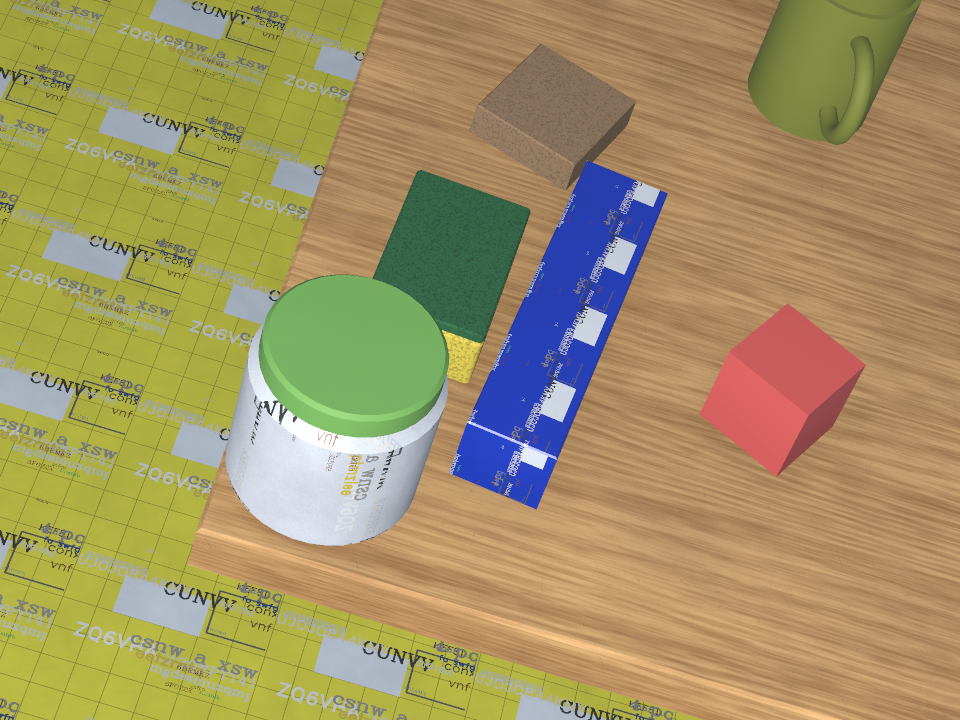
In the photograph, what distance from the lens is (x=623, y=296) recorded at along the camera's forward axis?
118.7 cm

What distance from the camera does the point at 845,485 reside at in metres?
1.196

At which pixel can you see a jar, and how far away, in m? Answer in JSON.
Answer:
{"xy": [337, 410], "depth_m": 1.034}

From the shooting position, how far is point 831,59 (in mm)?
1304

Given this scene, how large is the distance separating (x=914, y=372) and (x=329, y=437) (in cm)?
35.4

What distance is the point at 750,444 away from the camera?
1191mm

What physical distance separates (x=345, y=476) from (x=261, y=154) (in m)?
1.505

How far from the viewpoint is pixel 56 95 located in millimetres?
2521

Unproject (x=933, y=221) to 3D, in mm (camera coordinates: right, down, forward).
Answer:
(244, -75, 1329)

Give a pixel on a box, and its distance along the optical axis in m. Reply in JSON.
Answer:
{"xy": [552, 116], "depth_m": 1.285}

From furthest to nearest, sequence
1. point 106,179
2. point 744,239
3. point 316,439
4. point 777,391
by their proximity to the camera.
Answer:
1. point 106,179
2. point 744,239
3. point 777,391
4. point 316,439

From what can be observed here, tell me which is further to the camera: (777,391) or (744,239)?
(744,239)

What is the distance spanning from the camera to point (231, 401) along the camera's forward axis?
232.1cm

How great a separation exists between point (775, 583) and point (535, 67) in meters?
0.321

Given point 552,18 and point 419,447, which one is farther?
point 552,18

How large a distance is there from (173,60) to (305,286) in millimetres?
1562

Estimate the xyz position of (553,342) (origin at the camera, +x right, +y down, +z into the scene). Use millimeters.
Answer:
(34, -8, 1158)

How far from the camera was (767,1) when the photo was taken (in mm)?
1415

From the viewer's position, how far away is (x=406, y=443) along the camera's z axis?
1057mm
